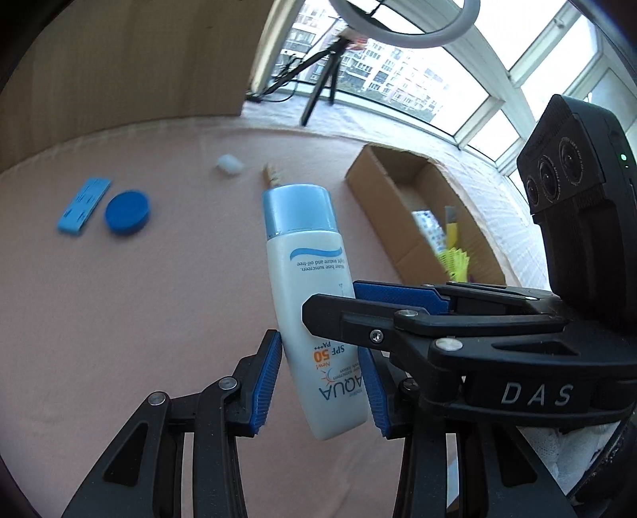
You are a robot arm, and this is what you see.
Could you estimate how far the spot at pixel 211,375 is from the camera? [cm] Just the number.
15.3
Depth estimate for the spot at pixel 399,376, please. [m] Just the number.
0.079
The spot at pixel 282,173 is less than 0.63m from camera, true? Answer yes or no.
Yes.
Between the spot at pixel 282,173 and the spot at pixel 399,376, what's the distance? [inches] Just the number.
10.5
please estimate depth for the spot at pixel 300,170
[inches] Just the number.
11.8
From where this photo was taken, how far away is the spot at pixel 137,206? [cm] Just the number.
17.3
